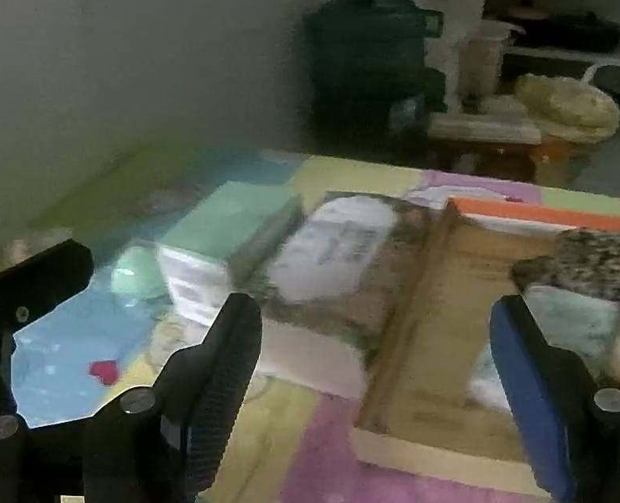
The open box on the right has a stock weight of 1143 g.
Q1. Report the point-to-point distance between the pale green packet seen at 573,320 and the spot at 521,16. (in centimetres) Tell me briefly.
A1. About 184 cm.

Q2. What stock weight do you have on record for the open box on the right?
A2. Its stock weight is 1143 g.

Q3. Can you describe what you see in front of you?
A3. Between my black gripper fingers I see a colourful patterned surface holding several boxes and packs, including an open tray-like box with a spotted item inside, with a cluttered room behind.

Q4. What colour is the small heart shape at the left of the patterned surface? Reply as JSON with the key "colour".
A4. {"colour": "red"}

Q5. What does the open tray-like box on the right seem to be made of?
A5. Cardboard

